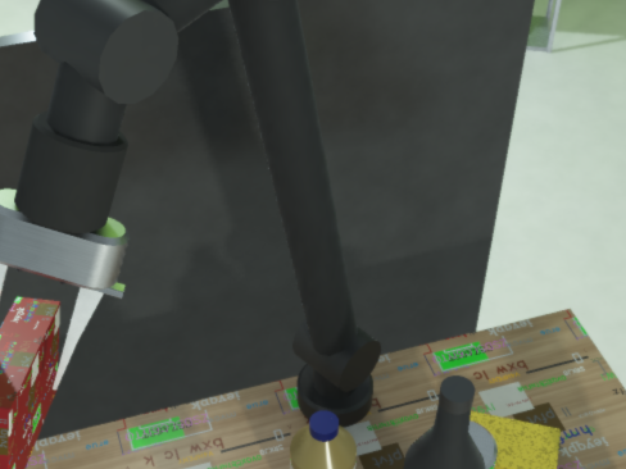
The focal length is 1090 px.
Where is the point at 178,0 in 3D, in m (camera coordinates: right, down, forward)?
(-0.093, -0.162, 0.761)

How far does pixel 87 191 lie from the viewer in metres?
0.78

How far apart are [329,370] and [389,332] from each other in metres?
0.52

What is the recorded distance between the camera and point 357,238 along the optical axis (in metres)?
1.56

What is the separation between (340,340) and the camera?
1193 mm

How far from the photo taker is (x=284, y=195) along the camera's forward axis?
1005 millimetres

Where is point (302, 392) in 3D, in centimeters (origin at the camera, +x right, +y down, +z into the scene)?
(-1.3, 18.6, 128.1)

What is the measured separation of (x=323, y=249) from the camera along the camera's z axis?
1067 mm

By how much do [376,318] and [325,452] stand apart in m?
0.60

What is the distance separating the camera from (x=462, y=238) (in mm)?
1635

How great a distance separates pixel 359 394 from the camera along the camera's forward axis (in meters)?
1.28

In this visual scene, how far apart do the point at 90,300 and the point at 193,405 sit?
496mm

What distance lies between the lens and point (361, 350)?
121.2 cm

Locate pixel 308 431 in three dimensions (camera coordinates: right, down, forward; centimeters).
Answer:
(-0.5, 20.3, 112.3)

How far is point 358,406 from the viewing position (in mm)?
1269
